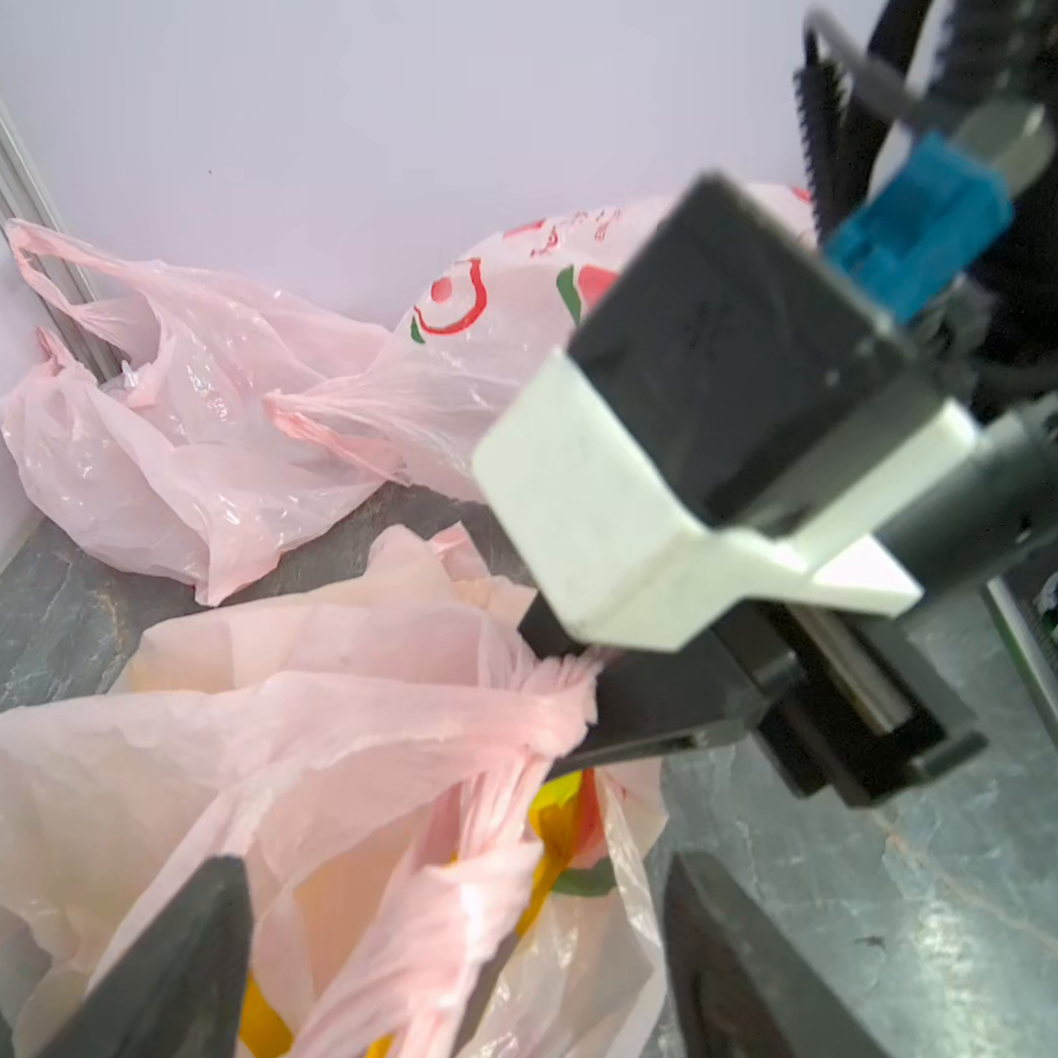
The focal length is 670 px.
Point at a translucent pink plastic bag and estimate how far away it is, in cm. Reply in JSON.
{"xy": [159, 464], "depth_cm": 43.2}
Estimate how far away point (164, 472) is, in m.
0.427
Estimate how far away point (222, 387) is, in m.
0.592
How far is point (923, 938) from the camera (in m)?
0.286
